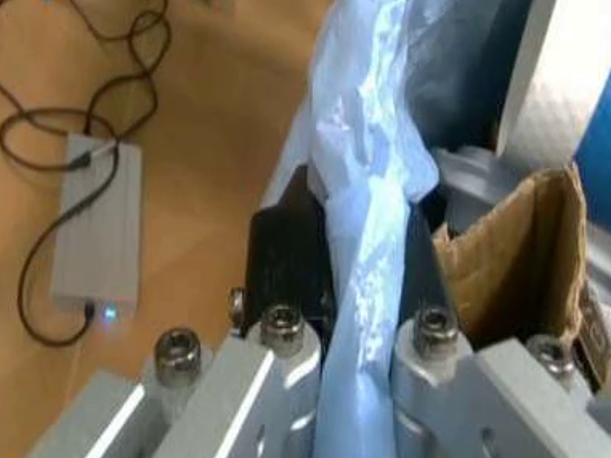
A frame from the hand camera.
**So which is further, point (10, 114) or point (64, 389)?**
Point (10, 114)

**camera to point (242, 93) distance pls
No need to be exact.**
1.18 meters

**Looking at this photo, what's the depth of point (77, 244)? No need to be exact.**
0.82 meters

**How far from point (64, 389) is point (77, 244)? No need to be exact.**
0.18 meters

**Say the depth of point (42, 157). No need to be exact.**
0.89 meters

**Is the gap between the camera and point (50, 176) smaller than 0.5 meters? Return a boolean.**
False

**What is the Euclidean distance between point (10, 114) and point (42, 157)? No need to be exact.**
0.09 meters

